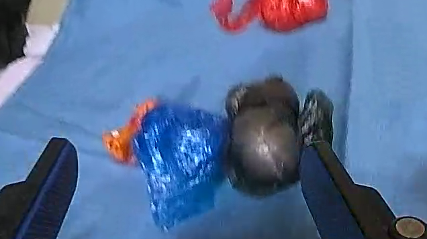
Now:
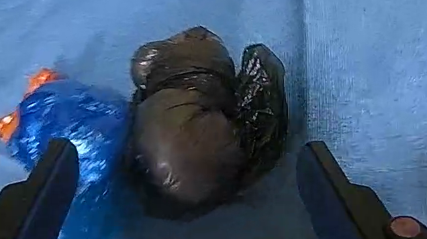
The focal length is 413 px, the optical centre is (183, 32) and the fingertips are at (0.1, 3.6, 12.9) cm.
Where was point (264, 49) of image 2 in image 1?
[321, 93]
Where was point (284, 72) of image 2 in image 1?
[333, 111]
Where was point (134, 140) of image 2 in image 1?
[228, 144]
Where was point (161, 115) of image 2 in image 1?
[246, 129]
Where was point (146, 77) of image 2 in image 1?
[237, 106]
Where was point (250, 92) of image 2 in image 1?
[308, 121]
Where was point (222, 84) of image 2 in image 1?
[291, 113]
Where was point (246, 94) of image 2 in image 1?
[305, 122]
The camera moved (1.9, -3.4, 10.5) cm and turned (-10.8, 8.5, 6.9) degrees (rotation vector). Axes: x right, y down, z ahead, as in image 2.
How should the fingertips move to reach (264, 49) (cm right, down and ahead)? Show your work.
In image 1: (321, 93)
Lens distortion: small
Without the rotation = (321, 93) rotated by (10.8, -8.5, -6.9) degrees = (256, 1)
Shift in y = 1 - 49 = -48 px
Pixels from centre = 1 - 32 = -31 px
Depth = (focal length * move down - pixels from centre * move ahead) / shift = (413 * (-3.4) - (-31) * 10.5) / (-48) = (-1404.2 - (-325.5)) / (-48) = -1078.7 / (-48) = 22.5 cm
Right of the camera = (x - centre x) * depth / focal length = (264 - 183) * 22.5 / 413 = 4.4 cm
Down from the camera = (y - centre y) * depth / focal length = (49 - 32) * 22.5 / 413 = 0.9 cm
Offset = (right, down, depth) - fingertips = (4.4, 0.9, 22.5) - (0.1, 3.6, 12.9) = (4.3, -2.7, 9.6) cm
Between the fingers? no
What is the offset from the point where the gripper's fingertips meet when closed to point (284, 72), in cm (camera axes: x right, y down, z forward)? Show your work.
In image 1: (333, 111)
Lens distortion: significant, but it mostly cancels in the depth
Without the rotation = (333, 111) rotated by (10.8, -8.5, -6.9) degrees = (268, 17)
Shift in y = 17 - 72 = -55 px
Pixels from centre = 17 - 32 = -15 px
Depth = (focal length * move down - pixels from centre * move ahead) / shift = (413 * (-3.4) - (-15) * 10.5) / (-55) = (-1404.2 - (-157.5)) / (-55) = -1246.7 / (-55) = 22.7 cm
Right of the camera = (x - centre x) * depth / focal length = (284 - 183) * 22.7 / 413 = 5.6 cm
Down from the camera = (y - centre y) * depth / focal length = (72 - 32) * 22.7 / 413 = 2.2 cm
Offset = (right, down, depth) - fingertips = (5.6, 2.2, 22.7) - (0.1, 3.6, 12.9) = (5.5, -1.4, 9.8) cm
Between the fingers? no
